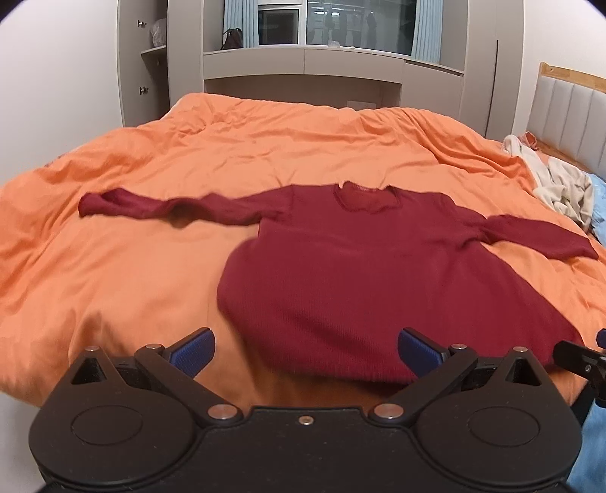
Q1. Camera distance of the spot at pixel (449, 309)?
A. 0.19 m
B. 0.27 m
C. 0.14 m
A1. B.

Q2. Work out which of the orange duvet @ (113, 273) and the spot at pixel (429, 182) is closer to the camera.
A. the spot at pixel (429, 182)
B. the orange duvet @ (113, 273)
A2. B.

Q3. Measure how far the orange duvet @ (113, 273) and the spot at pixel (188, 306) are from each other.
A. 0.12 m
B. 0.25 m
C. 0.18 m
A3. A.

